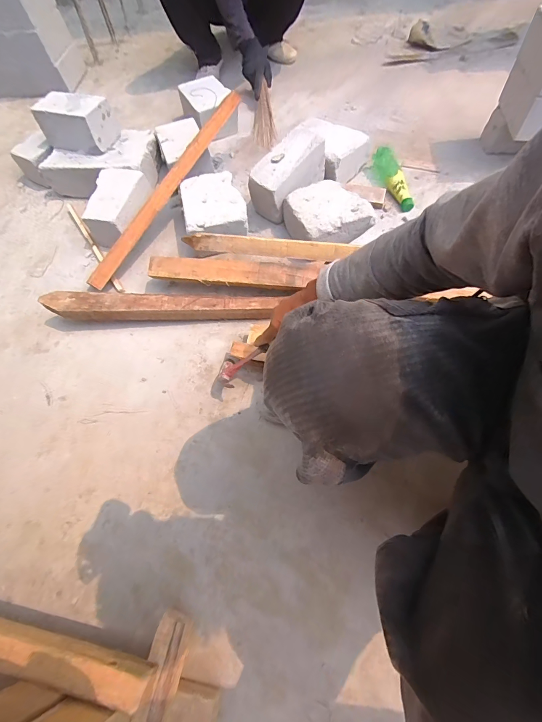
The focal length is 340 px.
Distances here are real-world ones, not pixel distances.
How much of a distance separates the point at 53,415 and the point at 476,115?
163.0cm

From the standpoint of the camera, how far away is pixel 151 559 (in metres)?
0.579

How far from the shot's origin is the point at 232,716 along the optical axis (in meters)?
0.470

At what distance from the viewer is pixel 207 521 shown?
60.2cm

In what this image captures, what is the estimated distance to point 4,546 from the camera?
1.975 feet

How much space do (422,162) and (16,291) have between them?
1.238m

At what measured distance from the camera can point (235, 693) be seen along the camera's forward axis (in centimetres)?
48.5

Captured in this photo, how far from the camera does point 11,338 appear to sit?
829 mm

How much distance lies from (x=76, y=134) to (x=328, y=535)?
1.235 metres

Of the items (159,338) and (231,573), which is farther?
(159,338)

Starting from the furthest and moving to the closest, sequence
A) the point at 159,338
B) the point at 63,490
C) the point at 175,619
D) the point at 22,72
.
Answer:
the point at 22,72, the point at 159,338, the point at 63,490, the point at 175,619

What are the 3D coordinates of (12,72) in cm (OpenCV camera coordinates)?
(-101.7, -113.5, 132.3)

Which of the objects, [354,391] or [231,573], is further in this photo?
[231,573]

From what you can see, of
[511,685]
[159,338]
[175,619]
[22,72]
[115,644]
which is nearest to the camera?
[511,685]

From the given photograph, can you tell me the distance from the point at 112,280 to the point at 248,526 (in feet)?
2.275

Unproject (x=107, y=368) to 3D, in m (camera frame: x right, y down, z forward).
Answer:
(-0.373, 0.017, 0.768)

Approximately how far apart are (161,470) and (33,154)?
109.3 cm

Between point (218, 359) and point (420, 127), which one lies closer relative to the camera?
point (218, 359)

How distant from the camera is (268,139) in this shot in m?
1.147

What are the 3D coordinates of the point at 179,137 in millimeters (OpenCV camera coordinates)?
(-277, -677, 1016)

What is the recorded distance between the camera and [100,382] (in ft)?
2.462

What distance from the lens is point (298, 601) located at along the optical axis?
539 millimetres

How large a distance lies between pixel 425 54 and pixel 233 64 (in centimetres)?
78.9
